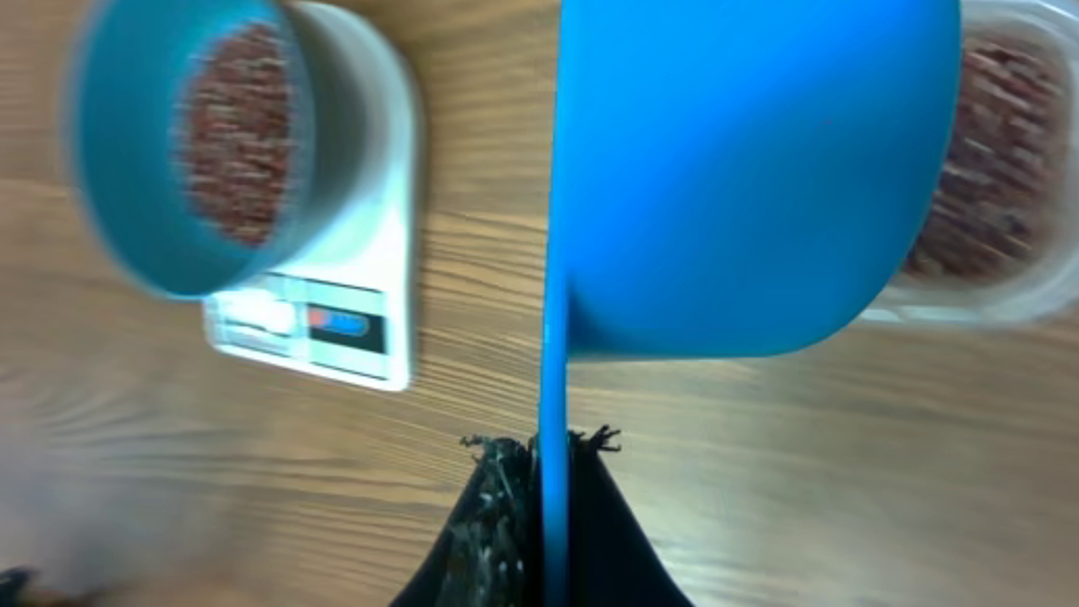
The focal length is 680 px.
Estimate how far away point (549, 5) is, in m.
0.353
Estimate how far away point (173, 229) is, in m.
0.375
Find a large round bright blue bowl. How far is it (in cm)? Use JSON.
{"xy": [179, 1], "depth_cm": 34.9}
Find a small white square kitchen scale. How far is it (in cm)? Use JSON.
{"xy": [319, 319], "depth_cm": 40.4}
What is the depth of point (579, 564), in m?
0.062
